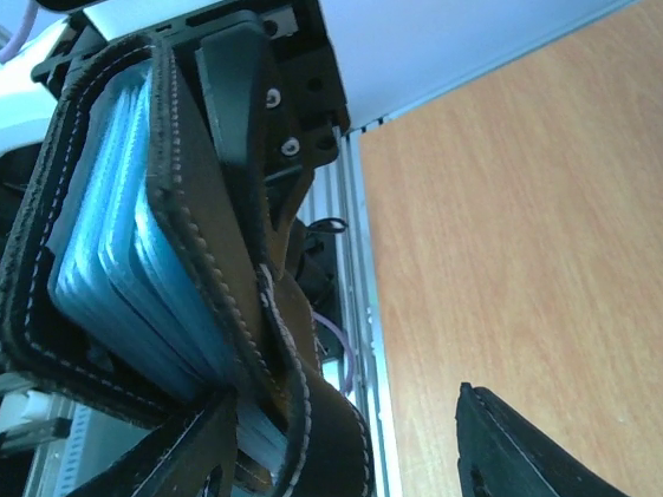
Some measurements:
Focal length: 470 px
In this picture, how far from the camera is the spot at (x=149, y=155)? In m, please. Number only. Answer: 0.071
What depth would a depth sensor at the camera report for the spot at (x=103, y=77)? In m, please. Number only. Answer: 0.097
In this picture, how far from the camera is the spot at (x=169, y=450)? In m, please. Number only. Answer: 0.067
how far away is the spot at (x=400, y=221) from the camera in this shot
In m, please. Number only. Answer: 0.583
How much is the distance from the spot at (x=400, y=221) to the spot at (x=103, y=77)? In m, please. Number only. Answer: 0.504
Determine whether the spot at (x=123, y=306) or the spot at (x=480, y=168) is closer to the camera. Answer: spot at (x=123, y=306)
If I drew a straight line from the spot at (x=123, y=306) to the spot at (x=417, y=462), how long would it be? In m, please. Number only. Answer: 0.433
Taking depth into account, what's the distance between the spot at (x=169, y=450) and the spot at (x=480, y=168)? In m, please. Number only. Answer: 0.543
